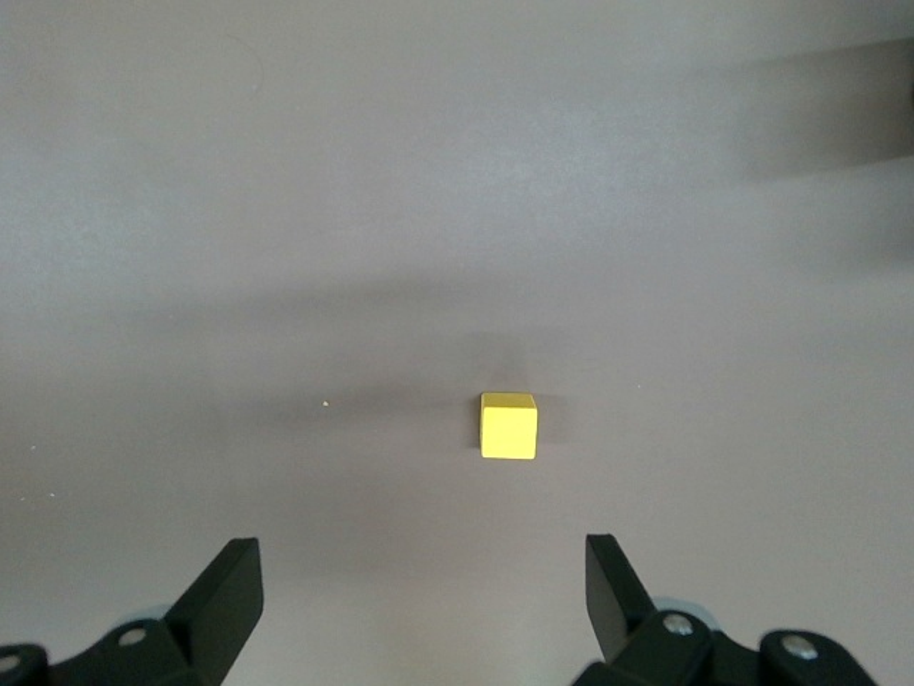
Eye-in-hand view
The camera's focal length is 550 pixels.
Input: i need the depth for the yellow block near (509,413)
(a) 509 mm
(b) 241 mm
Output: a
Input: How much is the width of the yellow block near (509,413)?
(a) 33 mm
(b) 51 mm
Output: b
